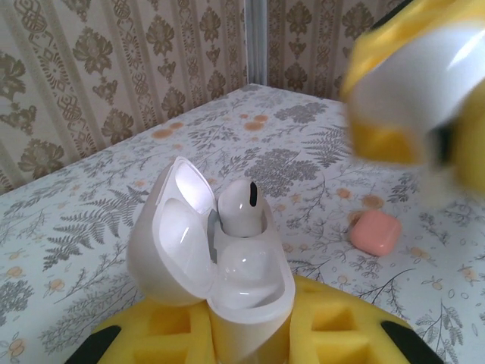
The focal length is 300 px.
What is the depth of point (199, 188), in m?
0.101
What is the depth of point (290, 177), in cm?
44.3
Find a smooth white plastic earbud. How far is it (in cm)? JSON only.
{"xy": [239, 205], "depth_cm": 9.2}
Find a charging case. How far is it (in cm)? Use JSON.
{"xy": [246, 283], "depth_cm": 7.2}
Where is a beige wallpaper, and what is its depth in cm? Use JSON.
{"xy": [96, 71], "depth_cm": 50.0}
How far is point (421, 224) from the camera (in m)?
0.352
